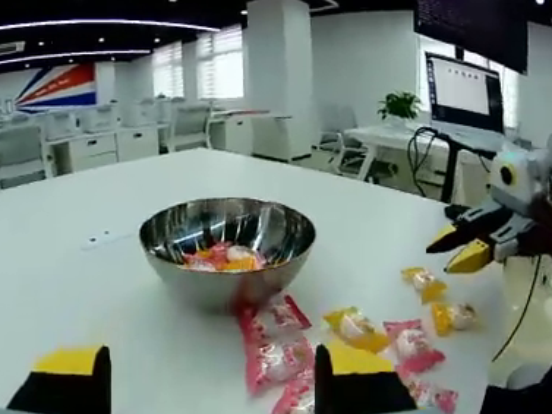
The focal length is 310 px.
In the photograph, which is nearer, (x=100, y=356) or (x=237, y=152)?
(x=100, y=356)

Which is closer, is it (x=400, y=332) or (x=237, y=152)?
(x=400, y=332)

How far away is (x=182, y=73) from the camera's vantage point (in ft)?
18.843

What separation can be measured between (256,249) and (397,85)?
4.786 m

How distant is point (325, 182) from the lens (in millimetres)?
872

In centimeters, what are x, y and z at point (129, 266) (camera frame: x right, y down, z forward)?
(-21.0, 9.0, 40.8)

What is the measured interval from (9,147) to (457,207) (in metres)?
2.439

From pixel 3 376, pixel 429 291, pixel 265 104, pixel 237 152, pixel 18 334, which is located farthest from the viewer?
pixel 265 104

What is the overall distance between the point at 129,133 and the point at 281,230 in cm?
231.6

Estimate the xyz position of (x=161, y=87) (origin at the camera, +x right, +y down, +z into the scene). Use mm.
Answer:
(-2360, -2590, 5927)

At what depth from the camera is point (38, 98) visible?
5.093 metres

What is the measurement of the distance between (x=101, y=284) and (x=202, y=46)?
245.17 inches

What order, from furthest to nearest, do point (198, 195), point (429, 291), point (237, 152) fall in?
point (237, 152) > point (198, 195) > point (429, 291)

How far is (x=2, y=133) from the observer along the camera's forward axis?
4.698 ft

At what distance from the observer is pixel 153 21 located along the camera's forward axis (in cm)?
433.1

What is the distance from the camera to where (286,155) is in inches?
163.19

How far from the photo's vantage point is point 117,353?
0.254m

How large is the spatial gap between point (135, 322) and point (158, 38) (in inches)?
269.39

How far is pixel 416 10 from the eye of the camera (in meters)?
0.652

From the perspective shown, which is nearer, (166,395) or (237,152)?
(166,395)

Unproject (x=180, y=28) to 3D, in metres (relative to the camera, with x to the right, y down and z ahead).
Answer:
(-1.771, -3.637, 5.292)

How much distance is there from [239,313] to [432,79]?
901 millimetres

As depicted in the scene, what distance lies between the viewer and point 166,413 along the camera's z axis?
201 mm
